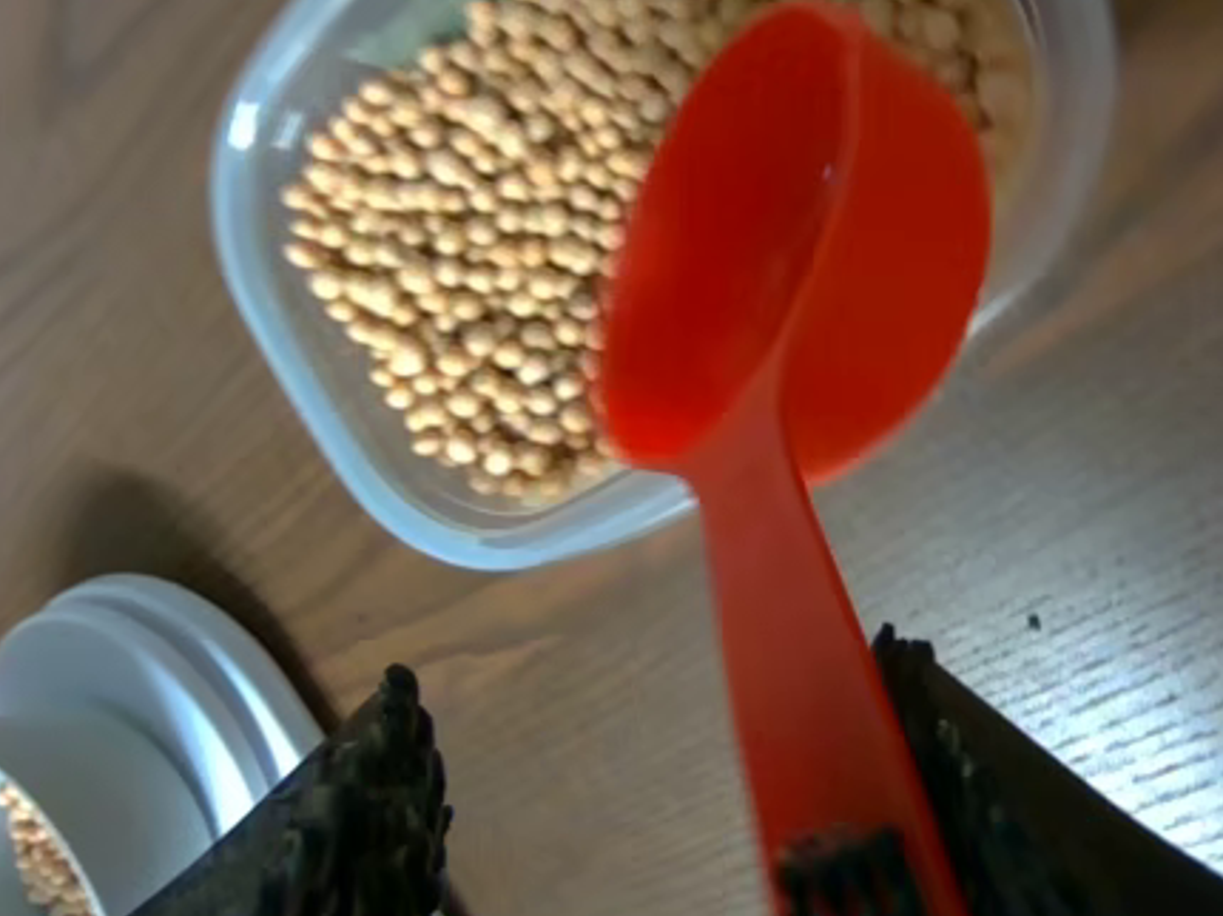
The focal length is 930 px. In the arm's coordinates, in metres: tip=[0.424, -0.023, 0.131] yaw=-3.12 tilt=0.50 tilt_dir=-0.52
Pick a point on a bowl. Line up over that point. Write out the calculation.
Bowl: pixel (109, 795)
Spot straight below the gripper: (878, 472)
Error right in the picture ≈ -0.206 m
Error up in the picture ≈ -0.107 m
Picture right, in the arm's axes = (cos(yaw), sin(yaw)) = (cos(-3.12), sin(-3.12)) = (-1.000, -0.022)
Picture up, in the arm's axes = (-sin(yaw), cos(yaw)) = (0.022, -1.000)
Move = error right × picture right + error up × picture up = -0.206 × (-1.000, -0.022) + (-0.107) × (0.022, -1.000) = (0.204, 0.112) m
Target = tip + move = (0.424, -0.023) + (0.204, 0.112) = (0.628, 0.089) m
Length of the move = √(0.204² + 0.112²) = 0.233 m
Already lined up (within 0.02 m)? 0.233 ≥ 0.02, so no
